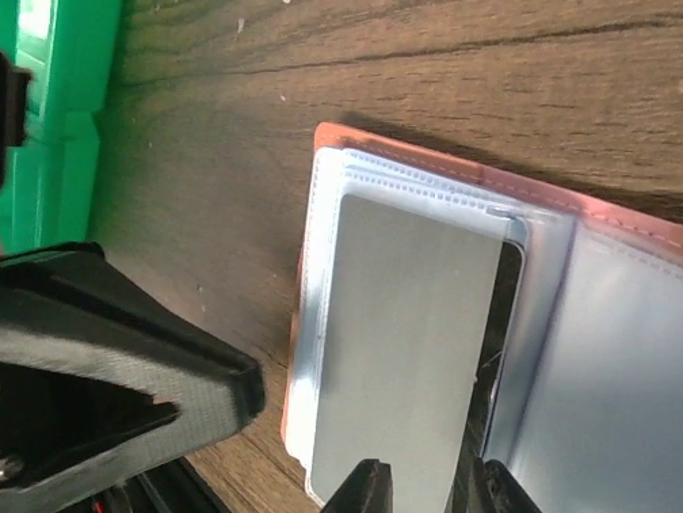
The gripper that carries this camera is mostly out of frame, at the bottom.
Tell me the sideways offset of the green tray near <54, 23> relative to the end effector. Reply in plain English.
The off-center distance of the green tray near <54, 23> from the gripper centerline is 181 millimeters to the left.
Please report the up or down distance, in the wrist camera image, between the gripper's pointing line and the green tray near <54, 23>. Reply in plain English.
In the gripper frame, the vertical correction needed to align with the green tray near <54, 23> is 86 millimeters up.
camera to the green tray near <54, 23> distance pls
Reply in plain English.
The distance from the camera to the green tray near <54, 23> is 251 millimeters.
